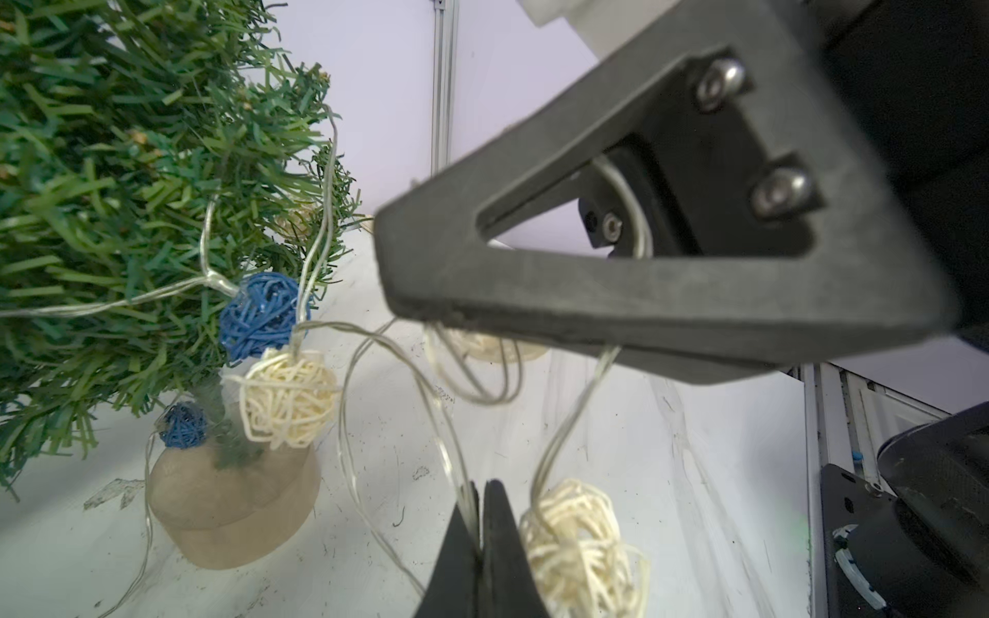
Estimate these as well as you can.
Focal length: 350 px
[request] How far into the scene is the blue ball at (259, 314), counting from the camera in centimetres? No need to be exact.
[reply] 12
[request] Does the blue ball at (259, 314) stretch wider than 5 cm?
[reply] No.
